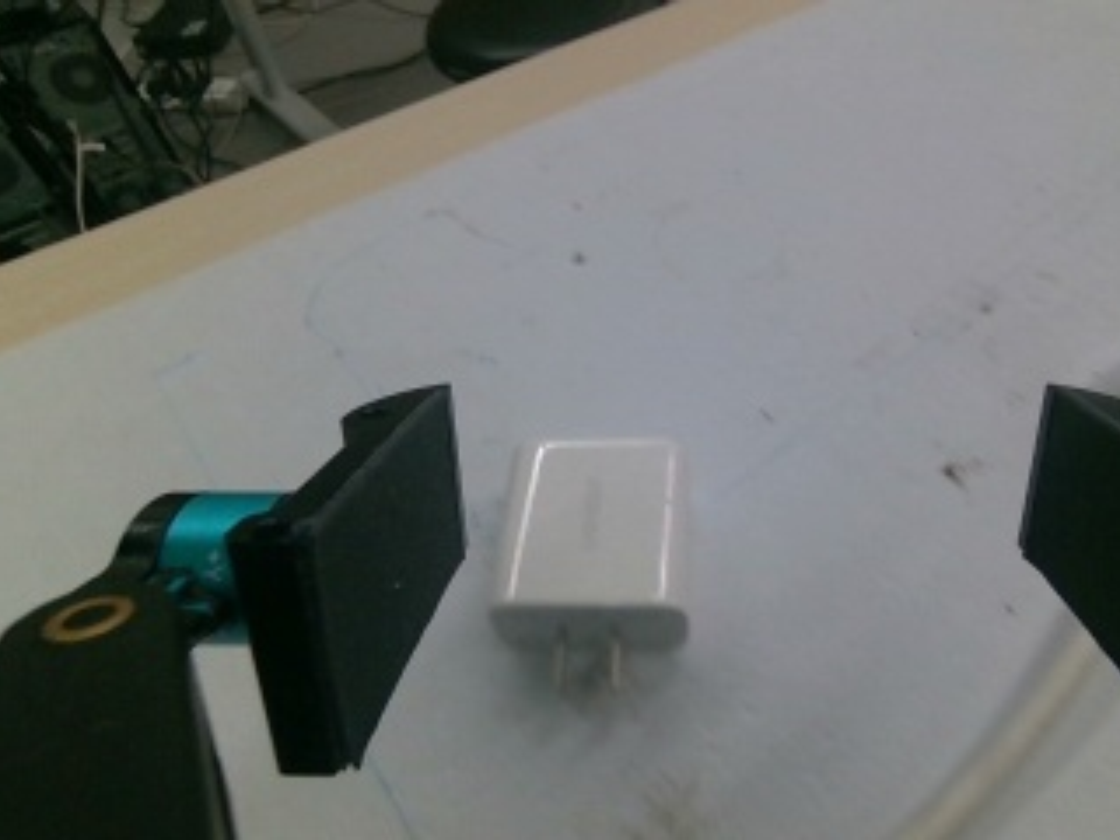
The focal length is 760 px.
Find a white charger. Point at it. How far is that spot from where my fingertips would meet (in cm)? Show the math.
Where the fingertips would meet: at (740, 470), depth: about 11.4 cm
White charger: at (589, 582), depth: about 17.4 cm
Ahead = object depth - fingertip depth = 17.4 - 11.4 = 6.0 cm
Right of the fingertips: about -2.9 cm
Down from the fingertips: about 3.0 cm
Straight-line distance = sqrt(ahead^2 + right^2 + down^2) = sqrt(6.0^2 + (-2.9)^2 + 3.0^2) = 7.3 cm
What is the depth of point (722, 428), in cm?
23.7
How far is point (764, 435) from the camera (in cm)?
23.5
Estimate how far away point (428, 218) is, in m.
0.306
